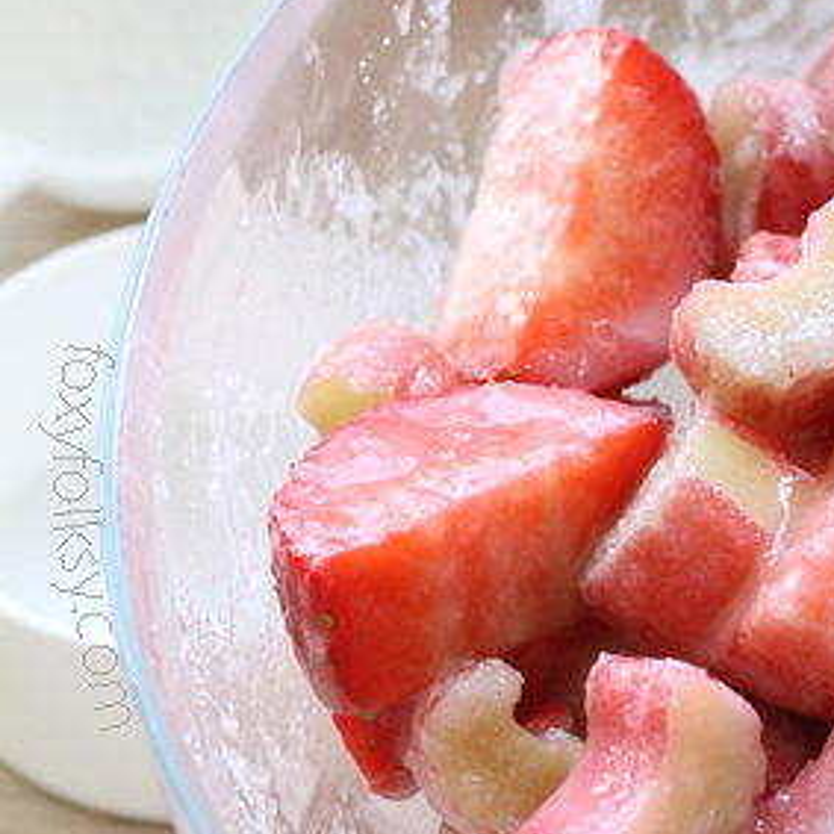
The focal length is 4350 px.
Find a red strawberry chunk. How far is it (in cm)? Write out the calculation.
Position in the image: (446, 531)
Edges: (290, 632), (655, 408)
Span in the image = √((655 - 290)² + (632 - 408)²) = 428 px
True span ≈ 3.7 cm
Depth = focal length × true span / span in the image = 4350 × 3.7 / 428 = 37.6 cm
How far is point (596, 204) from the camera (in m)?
0.40
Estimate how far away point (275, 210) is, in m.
0.41
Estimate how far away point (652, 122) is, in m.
0.41
